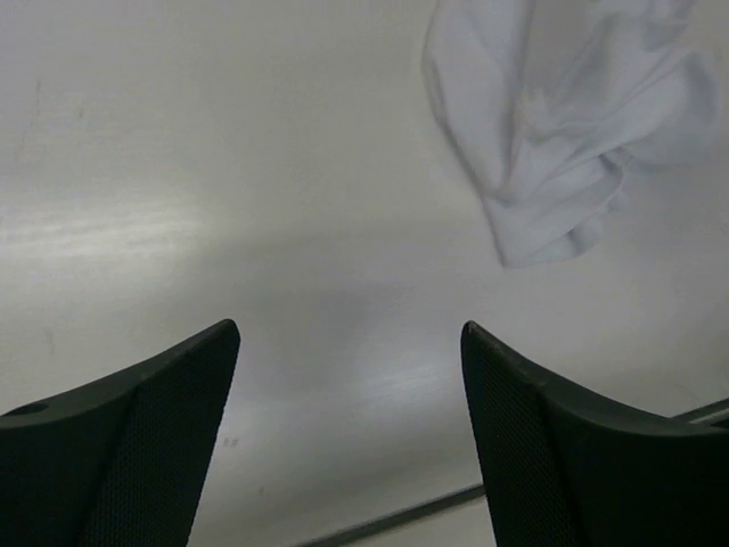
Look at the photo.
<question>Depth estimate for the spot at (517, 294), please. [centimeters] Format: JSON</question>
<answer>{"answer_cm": 34.8}</answer>
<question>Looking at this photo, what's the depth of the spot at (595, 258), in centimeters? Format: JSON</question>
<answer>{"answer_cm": 37.4}</answer>
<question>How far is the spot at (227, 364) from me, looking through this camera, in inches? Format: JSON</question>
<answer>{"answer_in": 5.3}</answer>
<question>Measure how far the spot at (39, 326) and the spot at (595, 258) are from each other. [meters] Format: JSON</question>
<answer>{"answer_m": 0.397}</answer>
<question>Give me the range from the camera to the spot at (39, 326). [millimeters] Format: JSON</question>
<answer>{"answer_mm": 242}</answer>
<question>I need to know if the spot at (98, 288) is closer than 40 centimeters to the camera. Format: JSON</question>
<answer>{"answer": true}</answer>
